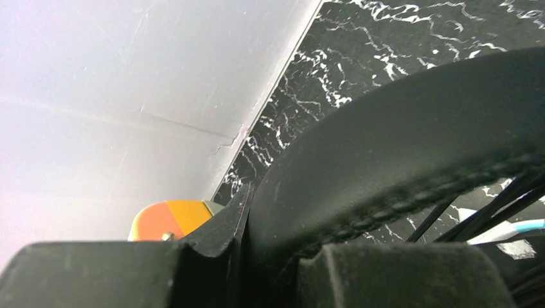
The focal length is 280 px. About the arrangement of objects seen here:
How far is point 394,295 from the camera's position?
0.099 ft

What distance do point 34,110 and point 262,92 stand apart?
1.367 feet

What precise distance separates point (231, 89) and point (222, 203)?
28.0 centimetres

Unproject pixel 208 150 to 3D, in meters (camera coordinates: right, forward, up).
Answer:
(-0.141, 0.664, 0.015)

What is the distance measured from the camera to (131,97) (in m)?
0.502

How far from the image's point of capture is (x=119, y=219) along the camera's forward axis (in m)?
0.648

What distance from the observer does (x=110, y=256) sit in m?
0.033

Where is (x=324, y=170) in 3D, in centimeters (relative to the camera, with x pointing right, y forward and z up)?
(1.4, 6.6, -0.3)

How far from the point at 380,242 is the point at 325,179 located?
0.399 meters

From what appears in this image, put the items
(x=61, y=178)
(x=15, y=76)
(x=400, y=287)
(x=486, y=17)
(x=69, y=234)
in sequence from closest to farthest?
(x=400, y=287), (x=486, y=17), (x=15, y=76), (x=61, y=178), (x=69, y=234)

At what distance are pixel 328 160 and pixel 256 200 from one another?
1.26 inches

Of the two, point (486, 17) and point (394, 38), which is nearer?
point (486, 17)

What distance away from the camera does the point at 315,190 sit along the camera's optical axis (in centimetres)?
6.5

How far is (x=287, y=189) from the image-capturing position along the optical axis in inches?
2.89

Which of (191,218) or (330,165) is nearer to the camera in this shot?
(330,165)

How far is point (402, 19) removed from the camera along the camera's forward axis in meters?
0.431

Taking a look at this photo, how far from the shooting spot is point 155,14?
0.444m
